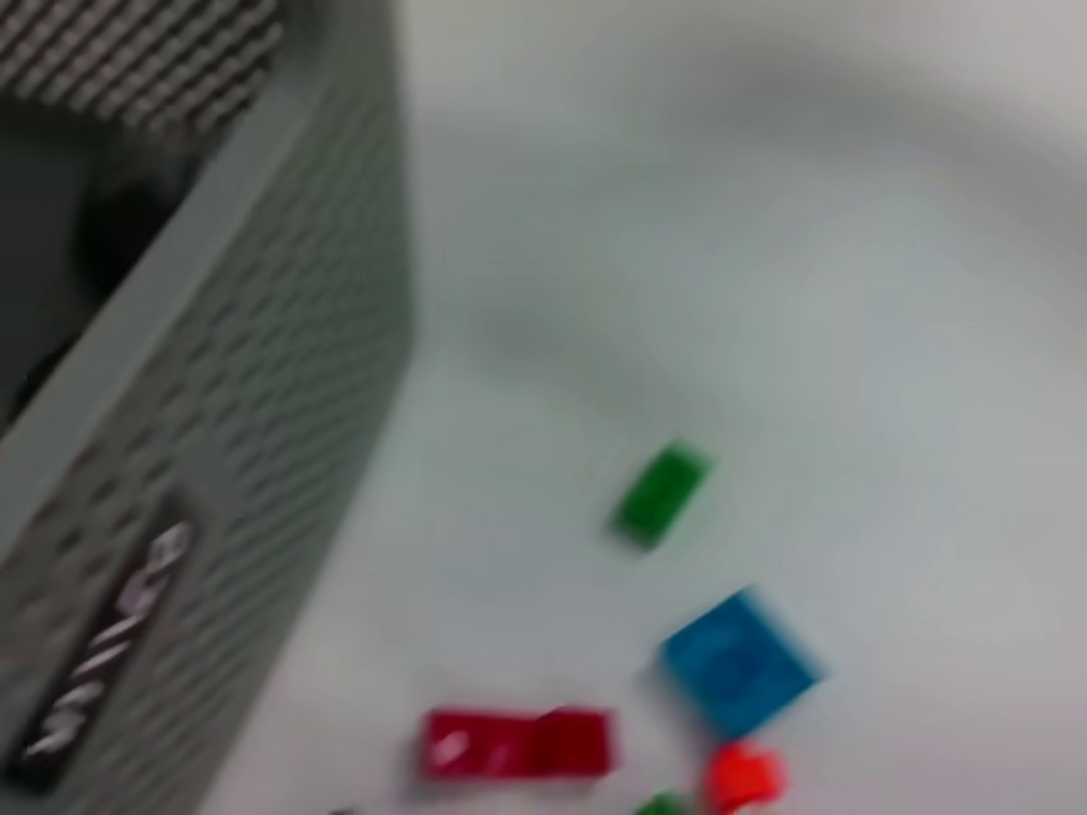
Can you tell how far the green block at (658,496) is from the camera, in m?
0.314 metres or so.
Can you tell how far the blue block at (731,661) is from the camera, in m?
0.287 metres or so.
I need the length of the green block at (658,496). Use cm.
Roughly 3.3 centimetres at its longest.
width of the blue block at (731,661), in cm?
Probably around 3.1 centimetres.
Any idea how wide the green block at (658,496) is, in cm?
Around 1.5 centimetres, I'd say.
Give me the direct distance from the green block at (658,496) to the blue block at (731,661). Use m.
Around 0.054 metres.
